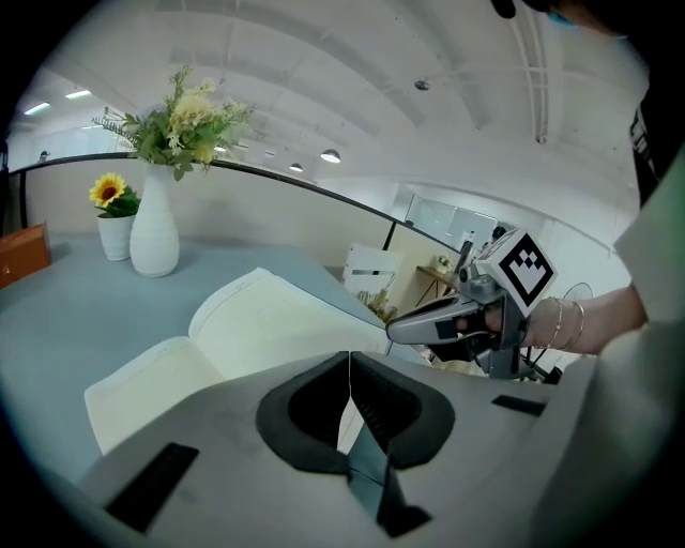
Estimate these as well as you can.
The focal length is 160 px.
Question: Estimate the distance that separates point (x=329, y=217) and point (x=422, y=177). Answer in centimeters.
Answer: That's roughly 358.3 centimeters.

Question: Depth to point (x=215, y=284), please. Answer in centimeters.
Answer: 25.8 centimeters.

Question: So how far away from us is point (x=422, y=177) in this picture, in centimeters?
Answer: Depth: 310.8 centimeters.

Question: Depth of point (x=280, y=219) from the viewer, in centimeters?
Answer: It's roughly 55.3 centimeters from the lens.

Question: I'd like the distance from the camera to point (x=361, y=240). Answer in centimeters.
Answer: Approximately 81.9 centimeters.

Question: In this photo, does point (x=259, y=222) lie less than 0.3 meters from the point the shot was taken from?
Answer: no

